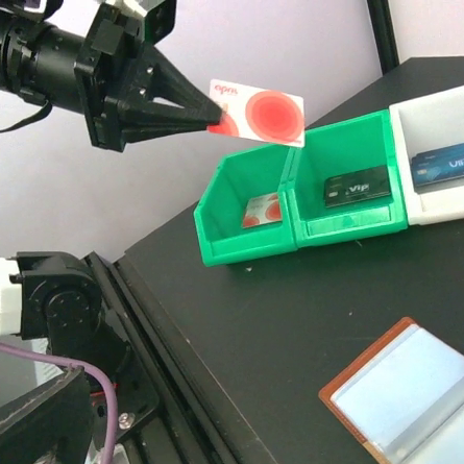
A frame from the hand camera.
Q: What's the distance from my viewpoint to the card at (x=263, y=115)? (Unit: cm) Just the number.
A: 35.2
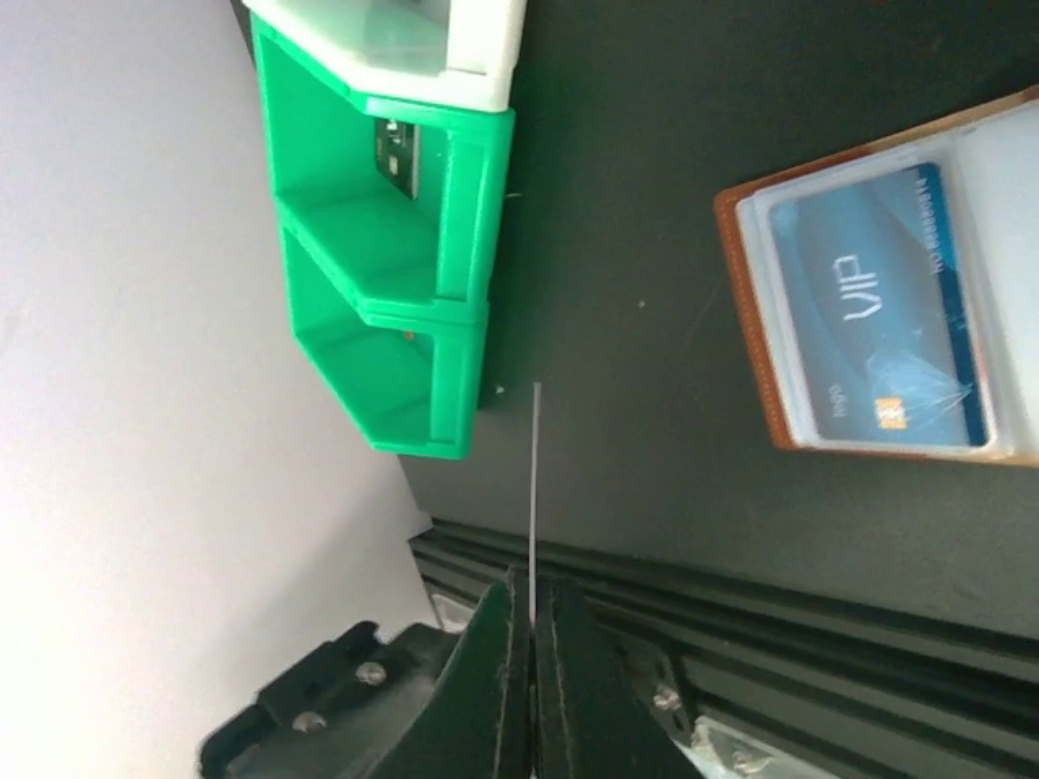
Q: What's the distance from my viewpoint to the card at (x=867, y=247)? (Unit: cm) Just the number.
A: 19.3
